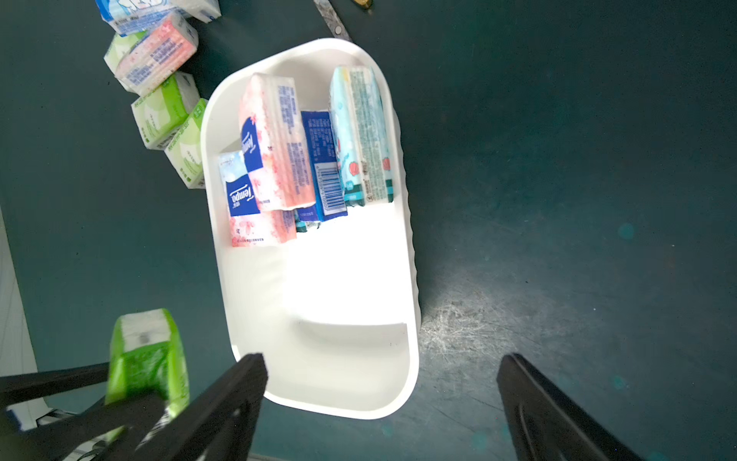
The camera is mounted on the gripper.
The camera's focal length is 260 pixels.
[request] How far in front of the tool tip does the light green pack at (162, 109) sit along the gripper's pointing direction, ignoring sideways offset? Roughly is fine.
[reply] 24cm
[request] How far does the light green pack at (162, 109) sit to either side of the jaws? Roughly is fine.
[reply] 24cm left
